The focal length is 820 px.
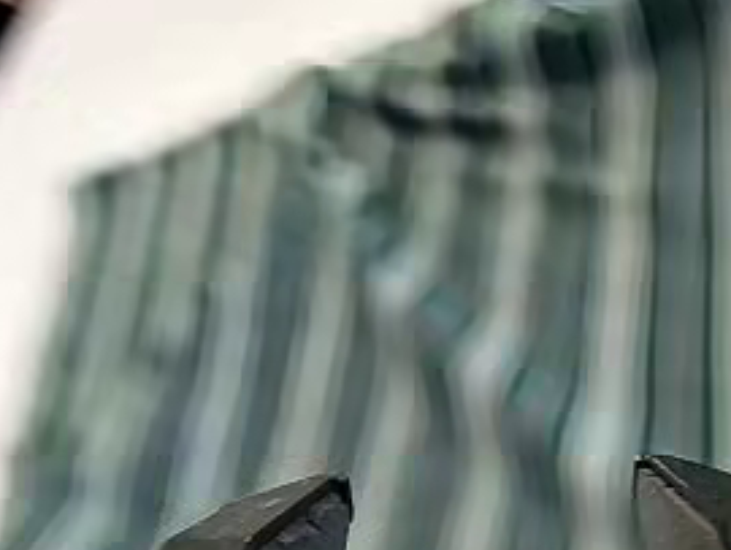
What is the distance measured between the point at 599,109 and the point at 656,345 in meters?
0.095

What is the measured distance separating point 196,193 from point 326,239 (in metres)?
0.098

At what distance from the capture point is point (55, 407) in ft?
1.195

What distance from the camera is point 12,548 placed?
313mm

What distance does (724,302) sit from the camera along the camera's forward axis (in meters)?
0.213

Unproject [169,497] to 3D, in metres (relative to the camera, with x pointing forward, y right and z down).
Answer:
(0.289, -0.070, 0.078)

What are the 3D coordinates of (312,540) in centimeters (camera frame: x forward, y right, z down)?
(8.0, -0.6, 2.6)

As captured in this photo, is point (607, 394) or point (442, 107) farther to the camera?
point (442, 107)

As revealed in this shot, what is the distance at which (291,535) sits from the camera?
75mm

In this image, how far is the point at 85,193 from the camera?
0.458m

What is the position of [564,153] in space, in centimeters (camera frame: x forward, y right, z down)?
(27.8, 6.5, -3.9)

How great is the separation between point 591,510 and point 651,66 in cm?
15.1

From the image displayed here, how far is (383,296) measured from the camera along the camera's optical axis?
28.4cm

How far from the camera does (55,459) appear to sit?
339 mm

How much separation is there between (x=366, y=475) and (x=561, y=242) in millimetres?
94

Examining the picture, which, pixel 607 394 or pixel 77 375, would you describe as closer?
pixel 607 394

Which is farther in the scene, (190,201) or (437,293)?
(190,201)

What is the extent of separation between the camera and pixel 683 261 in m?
0.228

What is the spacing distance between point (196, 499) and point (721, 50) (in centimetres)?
22.3

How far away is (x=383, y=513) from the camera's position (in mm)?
233

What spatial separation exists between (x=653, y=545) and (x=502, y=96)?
240mm
